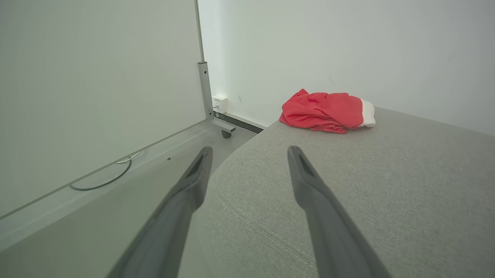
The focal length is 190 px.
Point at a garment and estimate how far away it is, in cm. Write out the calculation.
Pixel: (318, 111)
Edges: (282, 106), (373, 116)
Apparent span = √((373 - 282)² + (116 - 106)²) = 92 px
Actual span ≈ 19.0 cm
Distance from the camera = focal length × actual span / apparent span = 190 × 19.0 / 92 = 39.2 cm
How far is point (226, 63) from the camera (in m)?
0.98
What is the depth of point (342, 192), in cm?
25.7
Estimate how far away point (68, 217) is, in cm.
58.6
